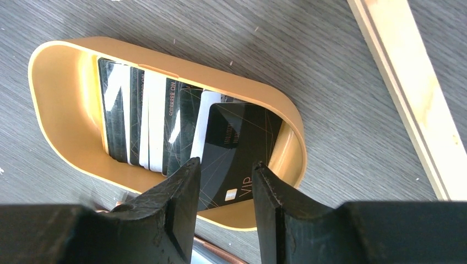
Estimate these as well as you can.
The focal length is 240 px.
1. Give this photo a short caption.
Gripper above an orange bin of flat items
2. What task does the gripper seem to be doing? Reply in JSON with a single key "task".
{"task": "picking up or placing a flat dark item in an orange bin"}
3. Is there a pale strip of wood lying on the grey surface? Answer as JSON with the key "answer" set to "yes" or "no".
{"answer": "yes"}
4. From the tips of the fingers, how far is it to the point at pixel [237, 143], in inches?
approx. 0.7 in
